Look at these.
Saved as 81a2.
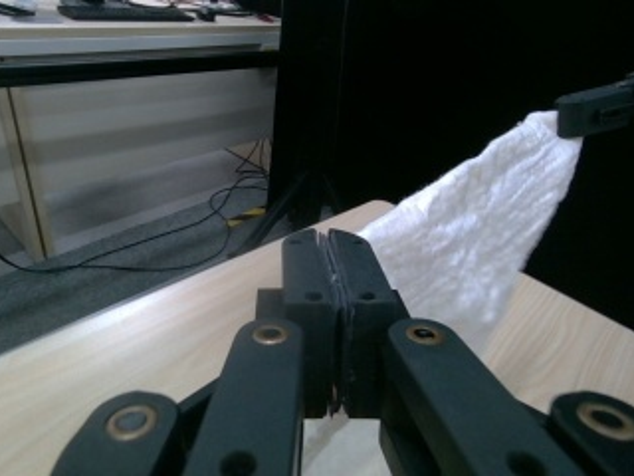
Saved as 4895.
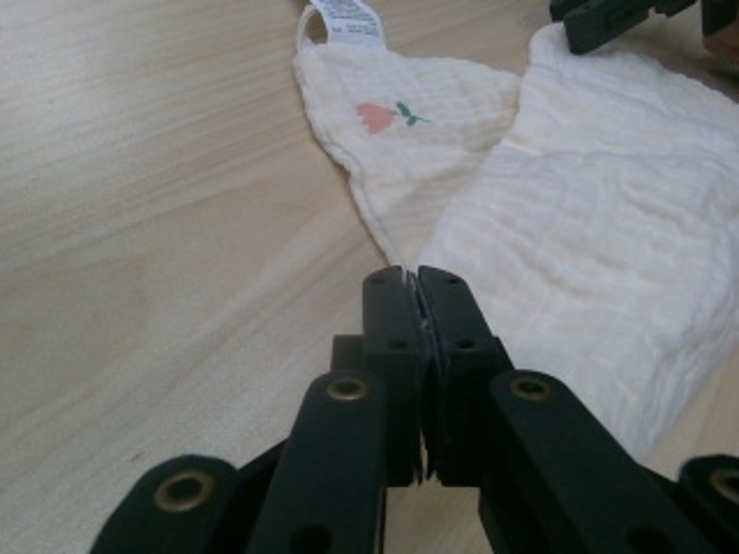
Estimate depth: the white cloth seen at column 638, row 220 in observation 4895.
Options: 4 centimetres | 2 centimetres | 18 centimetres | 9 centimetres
18 centimetres
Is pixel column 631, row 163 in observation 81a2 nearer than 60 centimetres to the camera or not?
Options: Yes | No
No
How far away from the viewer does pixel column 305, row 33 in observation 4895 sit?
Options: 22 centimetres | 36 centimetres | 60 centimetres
22 centimetres
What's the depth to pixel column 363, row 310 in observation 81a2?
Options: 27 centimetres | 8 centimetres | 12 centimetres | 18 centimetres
8 centimetres
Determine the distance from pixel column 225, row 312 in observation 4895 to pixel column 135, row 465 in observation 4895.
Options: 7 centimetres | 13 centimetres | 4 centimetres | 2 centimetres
4 centimetres
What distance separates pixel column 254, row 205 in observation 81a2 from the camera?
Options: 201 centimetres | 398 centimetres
201 centimetres
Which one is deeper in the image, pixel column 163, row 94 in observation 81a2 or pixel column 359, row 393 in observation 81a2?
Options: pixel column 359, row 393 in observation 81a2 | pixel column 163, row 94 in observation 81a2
pixel column 163, row 94 in observation 81a2
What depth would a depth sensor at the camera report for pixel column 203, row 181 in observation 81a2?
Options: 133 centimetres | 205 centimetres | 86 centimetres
205 centimetres
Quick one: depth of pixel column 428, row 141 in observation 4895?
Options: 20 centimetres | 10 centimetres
20 centimetres
